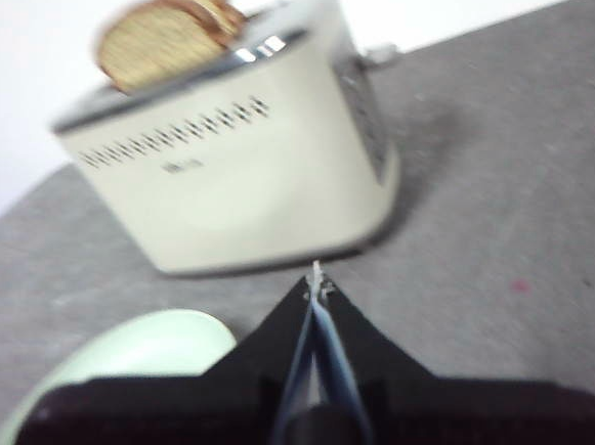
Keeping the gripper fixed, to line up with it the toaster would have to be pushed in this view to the right.
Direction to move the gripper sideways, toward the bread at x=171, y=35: left.
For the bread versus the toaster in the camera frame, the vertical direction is up.
